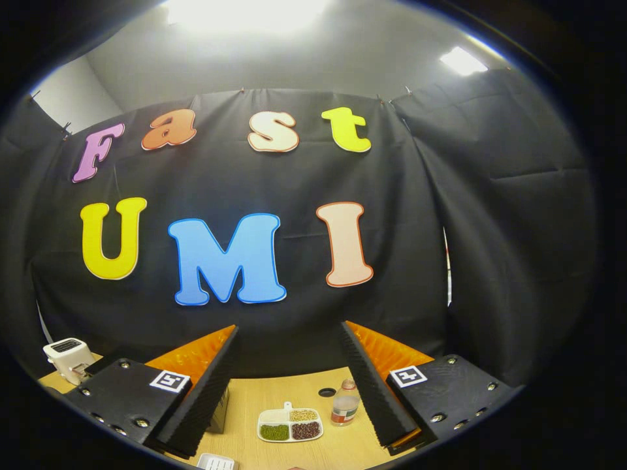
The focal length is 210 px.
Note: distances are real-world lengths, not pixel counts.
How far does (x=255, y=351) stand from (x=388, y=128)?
1.134 m

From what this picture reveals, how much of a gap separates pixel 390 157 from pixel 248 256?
69.2cm

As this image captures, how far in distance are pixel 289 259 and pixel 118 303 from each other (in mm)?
629

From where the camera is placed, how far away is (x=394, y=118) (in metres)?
0.797

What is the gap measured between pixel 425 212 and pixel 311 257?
48.4 cm

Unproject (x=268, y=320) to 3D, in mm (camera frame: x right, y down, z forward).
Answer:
(-129, 292, 571)

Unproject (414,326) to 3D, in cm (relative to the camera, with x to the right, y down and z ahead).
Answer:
(41.1, 39.6, 67.6)

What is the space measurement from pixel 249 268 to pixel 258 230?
131 mm

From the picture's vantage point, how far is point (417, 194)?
0.728 m

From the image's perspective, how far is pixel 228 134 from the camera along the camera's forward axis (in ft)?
2.026

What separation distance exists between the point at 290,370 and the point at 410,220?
73.1 cm

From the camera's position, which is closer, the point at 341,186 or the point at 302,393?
the point at 302,393

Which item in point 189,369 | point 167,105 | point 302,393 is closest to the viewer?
point 189,369

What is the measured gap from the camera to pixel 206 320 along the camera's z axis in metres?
0.522

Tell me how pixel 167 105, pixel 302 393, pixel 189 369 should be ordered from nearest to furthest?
pixel 189 369 → pixel 302 393 → pixel 167 105

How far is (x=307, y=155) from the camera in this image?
0.681 m

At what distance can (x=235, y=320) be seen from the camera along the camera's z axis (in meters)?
0.546

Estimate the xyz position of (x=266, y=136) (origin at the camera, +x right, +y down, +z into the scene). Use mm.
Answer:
(-153, -399, 656)

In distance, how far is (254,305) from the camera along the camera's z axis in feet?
1.858

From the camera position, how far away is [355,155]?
0.735 meters

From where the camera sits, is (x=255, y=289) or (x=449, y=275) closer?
(x=255, y=289)

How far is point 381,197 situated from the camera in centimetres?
72.1

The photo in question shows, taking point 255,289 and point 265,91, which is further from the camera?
point 265,91
